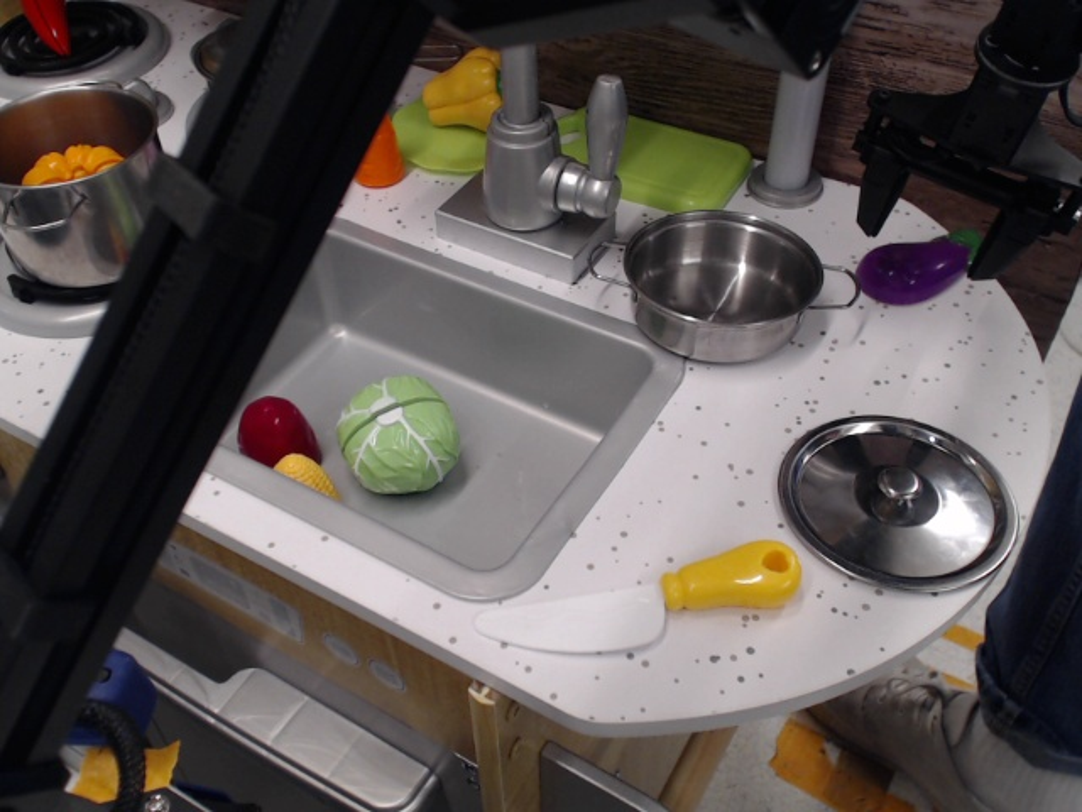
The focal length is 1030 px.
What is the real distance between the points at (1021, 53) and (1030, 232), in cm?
8.5
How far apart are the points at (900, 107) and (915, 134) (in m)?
0.02
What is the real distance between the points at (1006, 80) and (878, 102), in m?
0.07
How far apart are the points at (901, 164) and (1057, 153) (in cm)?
6.3
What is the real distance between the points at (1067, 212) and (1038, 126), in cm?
4.0
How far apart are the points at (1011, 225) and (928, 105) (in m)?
0.06
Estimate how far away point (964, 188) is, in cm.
46.3
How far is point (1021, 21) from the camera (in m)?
0.39
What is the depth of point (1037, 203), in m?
0.45
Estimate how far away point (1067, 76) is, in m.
0.40
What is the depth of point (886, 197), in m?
0.48
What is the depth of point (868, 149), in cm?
47.6
